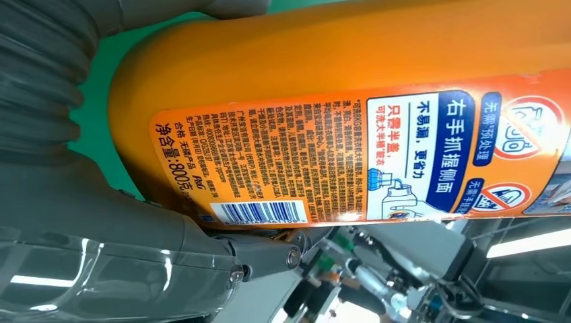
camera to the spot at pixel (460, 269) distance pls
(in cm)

101.0 cm

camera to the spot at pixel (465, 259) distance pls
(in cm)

99.8 cm

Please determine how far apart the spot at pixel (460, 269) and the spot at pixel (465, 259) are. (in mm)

43 mm

